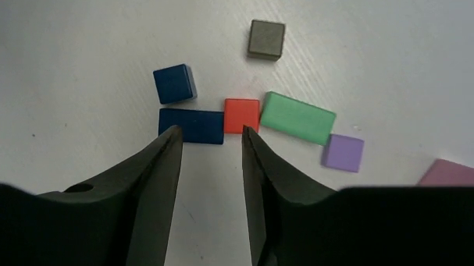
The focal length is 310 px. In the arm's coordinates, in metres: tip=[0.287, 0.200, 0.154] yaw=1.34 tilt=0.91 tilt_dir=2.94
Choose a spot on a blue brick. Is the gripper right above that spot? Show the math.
Blue brick: pixel (202, 126)
Where the gripper would land: (222, 122)
Offset right in the picture ≈ -0.018 m
Offset up in the picture ≈ -0.004 m
Picture right, in the arm's axes = (cos(yaw), sin(yaw)) = (cos(1.34), sin(1.34)) = (0.229, 0.973)
Picture up, in the arm's axes = (-sin(yaw), cos(yaw)) = (-0.973, 0.229)
Move = offset right * picture right + offset up * picture up = -0.018 * (0.229, 0.973) + (-0.004) * (-0.973, 0.229) = (0.000, -0.018) m
Goal = tip + move = (0.287, 0.200) + (0.000, -0.018) = (0.287, 0.182) m
Length of the move = sqrt(0.000^2 + (-0.018)^2) = 0.018 m
Lined up (within 0.02 m)? 0.018 < 0.02, so yes
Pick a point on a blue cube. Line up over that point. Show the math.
Blue cube: pixel (174, 81)
Where the gripper would land: (222, 122)
Offset right in the picture ≈ -0.041 m
Offset up in the picture ≈ 0.036 m
Picture right, in the arm's axes = (cos(yaw), sin(yaw)) = (cos(1.34), sin(1.34)) = (0.229, 0.973)
Picture up, in the arm's axes = (-sin(yaw), cos(yaw)) = (-0.973, 0.229)
Move = offset right * picture right + offset up * picture up = -0.041 * (0.229, 0.973) + 0.036 * (-0.973, 0.229) = (-0.044, -0.032) m
Goal = tip + move = (0.287, 0.200) + (-0.044, -0.032) = (0.243, 0.168) m
Length of the move = sqrt((-0.044)^2 + (-0.032)^2) = 0.054 m
Lined up already (within 0.02 m)? 0.054 >= 0.02, so no
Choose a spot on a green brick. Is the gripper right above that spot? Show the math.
Green brick: pixel (303, 120)
Where the gripper would land: (222, 122)
Offset right in the picture ≈ 0.068 m
Offset up in the picture ≈ 0.004 m
Picture right, in the arm's axes = (cos(yaw), sin(yaw)) = (cos(1.34), sin(1.34)) = (0.229, 0.973)
Picture up, in the arm's axes = (-sin(yaw), cos(yaw)) = (-0.973, 0.229)
Move = offset right * picture right + offset up * picture up = 0.068 * (0.229, 0.973) + 0.004 * (-0.973, 0.229) = (0.012, 0.067) m
Goal = tip + move = (0.287, 0.200) + (0.012, 0.067) = (0.299, 0.267) m
Length of the move = sqrt(0.012^2 + 0.067^2) = 0.068 m
Lined up (within 0.02 m)? 0.068 >= 0.02, so no
